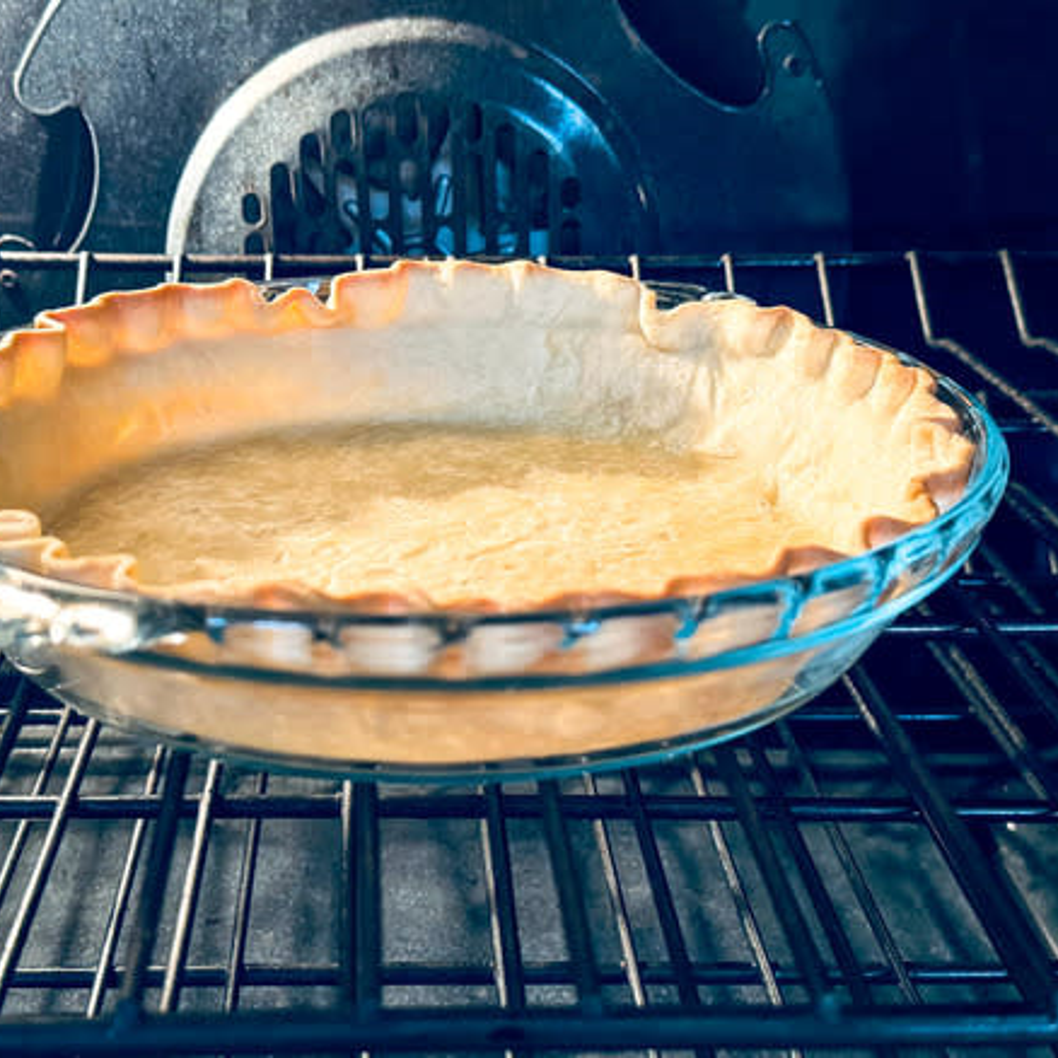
1. How far is the glass pie dish seen at (436, 658) located from the round metal fan grille seen at (419, 184) (millimetres)? Number only.
317
2. Let me know the depth of the glass pie dish seen at (436, 658). Measure in millimetres. Number only.
353
3. Report the depth value at the round metal fan grille seen at (419, 184). Measure in millimetres. Number only.
636
4. Checking: how far is pixel (163, 332) from my camera right now (millimetres)? Number only.
540
